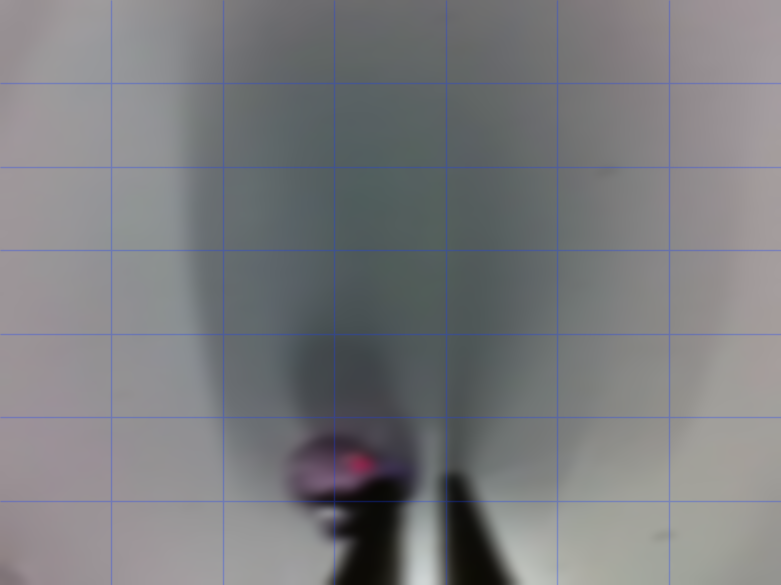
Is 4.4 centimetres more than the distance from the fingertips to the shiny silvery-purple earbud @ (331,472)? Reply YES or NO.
YES
